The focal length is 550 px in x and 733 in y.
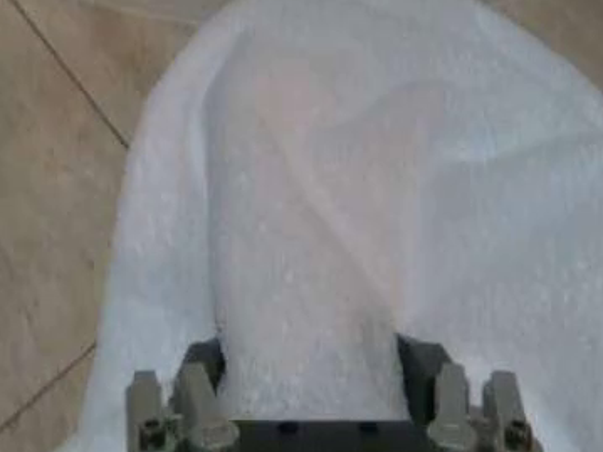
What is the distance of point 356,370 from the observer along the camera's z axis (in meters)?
0.18

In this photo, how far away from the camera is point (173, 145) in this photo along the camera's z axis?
0.819ft

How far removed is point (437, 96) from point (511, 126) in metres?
0.03

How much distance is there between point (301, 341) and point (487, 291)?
7.1cm

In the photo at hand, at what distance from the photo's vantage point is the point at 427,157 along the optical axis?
23.5 centimetres

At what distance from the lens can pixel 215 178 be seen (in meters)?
0.23

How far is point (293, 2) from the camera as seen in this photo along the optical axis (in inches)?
11.19

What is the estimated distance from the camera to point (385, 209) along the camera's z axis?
222 millimetres

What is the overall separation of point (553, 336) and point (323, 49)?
140 mm

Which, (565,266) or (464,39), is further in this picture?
(464,39)

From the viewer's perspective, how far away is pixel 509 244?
0.685ft

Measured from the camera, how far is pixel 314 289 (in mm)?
196

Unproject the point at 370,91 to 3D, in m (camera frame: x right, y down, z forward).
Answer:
(0.032, -0.047, 0.251)

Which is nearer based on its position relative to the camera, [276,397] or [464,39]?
[276,397]

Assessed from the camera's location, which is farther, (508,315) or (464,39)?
(464,39)

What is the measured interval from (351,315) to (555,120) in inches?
4.81

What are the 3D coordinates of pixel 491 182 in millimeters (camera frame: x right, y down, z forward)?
(78, -14, 224)

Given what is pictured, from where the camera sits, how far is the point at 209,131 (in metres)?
0.24

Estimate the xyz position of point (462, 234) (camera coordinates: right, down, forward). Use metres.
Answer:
(0.063, 0.002, 0.215)

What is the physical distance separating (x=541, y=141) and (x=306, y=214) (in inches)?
4.19

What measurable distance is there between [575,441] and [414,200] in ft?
0.28
